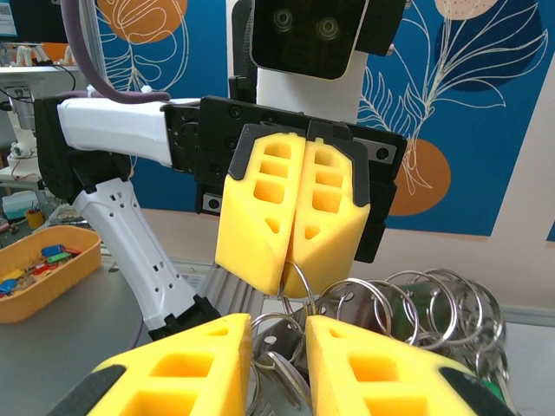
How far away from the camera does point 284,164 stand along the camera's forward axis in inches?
4.77

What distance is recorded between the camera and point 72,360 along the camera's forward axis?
53.7cm

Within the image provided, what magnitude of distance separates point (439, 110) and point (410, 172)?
0.391 feet

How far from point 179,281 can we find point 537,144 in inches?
25.40

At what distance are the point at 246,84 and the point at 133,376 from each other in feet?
0.703

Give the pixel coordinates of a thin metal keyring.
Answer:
(303, 282)

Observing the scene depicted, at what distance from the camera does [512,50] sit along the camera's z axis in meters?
0.542

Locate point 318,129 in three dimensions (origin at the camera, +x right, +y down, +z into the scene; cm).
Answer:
(1.8, -3.3, 14.2)

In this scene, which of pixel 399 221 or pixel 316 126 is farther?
pixel 399 221

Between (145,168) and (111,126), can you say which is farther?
(145,168)

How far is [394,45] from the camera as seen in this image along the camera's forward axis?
559mm

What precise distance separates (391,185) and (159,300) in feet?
1.132

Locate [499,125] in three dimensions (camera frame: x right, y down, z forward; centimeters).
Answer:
(39.3, -14.5, 59.2)

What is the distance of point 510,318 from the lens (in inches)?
26.77

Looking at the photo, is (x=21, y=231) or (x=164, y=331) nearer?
(x=164, y=331)

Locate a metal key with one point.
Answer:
[283,383]

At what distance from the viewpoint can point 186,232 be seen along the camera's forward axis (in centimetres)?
76.9

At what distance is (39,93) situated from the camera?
73.6 centimetres

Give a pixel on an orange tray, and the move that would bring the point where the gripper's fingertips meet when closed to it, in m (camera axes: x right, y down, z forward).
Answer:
(78, 269), offset (-0.403, 0.091, 0.594)

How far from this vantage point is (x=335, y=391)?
0.058 metres
